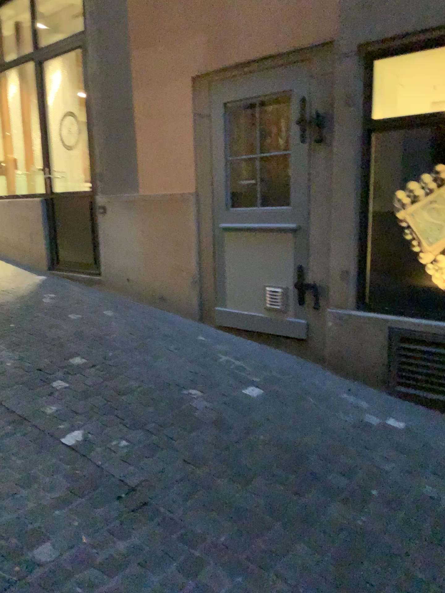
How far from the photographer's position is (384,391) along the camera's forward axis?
318 centimetres

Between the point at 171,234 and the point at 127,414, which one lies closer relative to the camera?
the point at 127,414

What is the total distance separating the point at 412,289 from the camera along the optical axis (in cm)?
314

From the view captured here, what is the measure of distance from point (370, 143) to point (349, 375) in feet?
5.04

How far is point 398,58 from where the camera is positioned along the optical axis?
11.1 feet

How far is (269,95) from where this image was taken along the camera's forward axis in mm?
3520

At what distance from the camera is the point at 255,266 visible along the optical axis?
3.80 metres

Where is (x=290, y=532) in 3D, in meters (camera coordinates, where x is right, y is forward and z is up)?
(0.27, 1.94, -0.96)

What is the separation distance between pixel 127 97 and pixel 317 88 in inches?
78.5

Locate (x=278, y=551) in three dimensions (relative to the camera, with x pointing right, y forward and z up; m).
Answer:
(0.21, 1.85, -0.98)

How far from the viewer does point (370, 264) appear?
10.7ft

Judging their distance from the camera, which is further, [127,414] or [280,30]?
[280,30]

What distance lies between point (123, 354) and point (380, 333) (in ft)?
5.86

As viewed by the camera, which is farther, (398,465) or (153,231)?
(153,231)

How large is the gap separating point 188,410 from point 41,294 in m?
2.63

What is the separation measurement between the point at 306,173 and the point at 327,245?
52cm

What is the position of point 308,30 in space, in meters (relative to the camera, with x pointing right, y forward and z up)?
(0.57, 3.21, 1.70)

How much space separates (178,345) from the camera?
148 inches

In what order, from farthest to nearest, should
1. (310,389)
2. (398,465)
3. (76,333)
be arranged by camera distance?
(76,333) → (310,389) → (398,465)

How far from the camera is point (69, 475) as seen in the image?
219 centimetres

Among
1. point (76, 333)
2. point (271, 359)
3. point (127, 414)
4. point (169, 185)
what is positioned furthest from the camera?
point (169, 185)

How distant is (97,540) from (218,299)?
8.14ft

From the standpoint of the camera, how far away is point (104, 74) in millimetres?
4637
